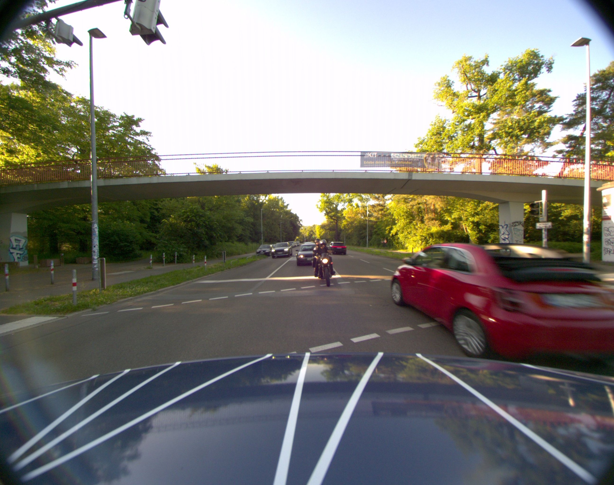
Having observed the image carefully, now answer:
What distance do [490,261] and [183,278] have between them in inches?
447

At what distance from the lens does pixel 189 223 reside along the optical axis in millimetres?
19949

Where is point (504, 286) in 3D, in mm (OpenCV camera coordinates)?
(2248, 481, 2467)

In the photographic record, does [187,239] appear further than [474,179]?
Yes

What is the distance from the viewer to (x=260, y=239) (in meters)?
45.8

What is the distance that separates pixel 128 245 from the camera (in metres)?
18.0

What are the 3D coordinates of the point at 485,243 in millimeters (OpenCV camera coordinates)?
(19472, -213, 23684)

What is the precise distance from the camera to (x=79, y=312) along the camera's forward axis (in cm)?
548

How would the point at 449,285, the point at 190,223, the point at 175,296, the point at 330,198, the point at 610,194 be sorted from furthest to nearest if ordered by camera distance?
the point at 330,198, the point at 190,223, the point at 610,194, the point at 175,296, the point at 449,285

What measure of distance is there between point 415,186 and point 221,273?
13.1 m

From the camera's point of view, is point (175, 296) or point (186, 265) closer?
point (175, 296)

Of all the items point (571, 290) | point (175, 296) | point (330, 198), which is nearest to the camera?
point (571, 290)

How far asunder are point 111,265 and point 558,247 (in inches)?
1380

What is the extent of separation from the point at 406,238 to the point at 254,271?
23.5 metres

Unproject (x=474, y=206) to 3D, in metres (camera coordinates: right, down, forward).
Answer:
(18.15, -4.17, 23.55)

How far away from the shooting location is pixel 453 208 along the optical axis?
25.2m

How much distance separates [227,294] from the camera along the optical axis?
24.1ft

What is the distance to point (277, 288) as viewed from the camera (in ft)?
25.8

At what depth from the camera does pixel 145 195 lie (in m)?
14.7

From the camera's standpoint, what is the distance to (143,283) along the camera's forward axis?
365 inches

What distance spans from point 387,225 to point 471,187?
1821cm

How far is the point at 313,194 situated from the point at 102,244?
1769 cm
